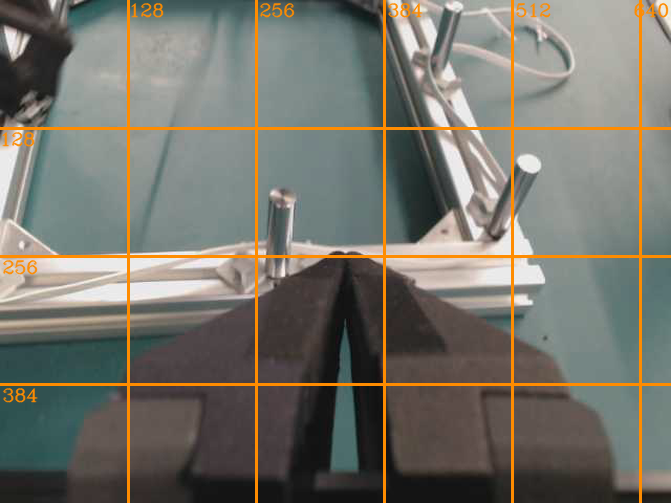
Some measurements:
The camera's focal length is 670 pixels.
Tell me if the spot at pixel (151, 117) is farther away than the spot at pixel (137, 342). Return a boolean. true
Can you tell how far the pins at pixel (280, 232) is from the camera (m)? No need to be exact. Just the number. 0.31
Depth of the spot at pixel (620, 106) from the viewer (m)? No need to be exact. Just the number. 0.51
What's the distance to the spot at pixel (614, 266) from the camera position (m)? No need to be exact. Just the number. 0.40
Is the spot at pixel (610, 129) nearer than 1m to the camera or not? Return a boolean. true
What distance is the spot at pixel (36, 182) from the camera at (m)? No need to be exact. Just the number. 0.39
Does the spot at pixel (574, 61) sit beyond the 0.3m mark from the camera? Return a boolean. true
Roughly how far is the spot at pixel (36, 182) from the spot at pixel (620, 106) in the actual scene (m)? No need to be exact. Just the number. 0.42
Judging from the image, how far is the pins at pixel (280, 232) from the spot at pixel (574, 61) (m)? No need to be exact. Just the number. 0.36
